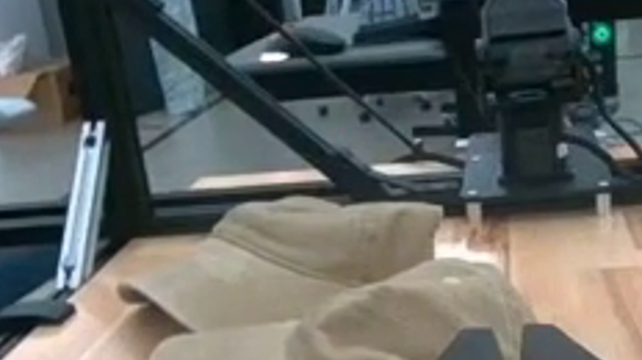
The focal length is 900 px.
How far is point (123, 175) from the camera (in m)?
0.783
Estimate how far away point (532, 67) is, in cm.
72.5
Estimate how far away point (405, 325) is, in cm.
44.6
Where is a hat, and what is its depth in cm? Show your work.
Location: (297, 247)
Edge pixels: (124, 283), (433, 236)
Apparent size = sqrt((433 - 124)^2 + (283 - 236)^2) = 313 px
Actual size ≈ 20.5 cm
Distance = focal length * actual size / apparent size = 900 * 20.5 / 313 = 58.9 cm
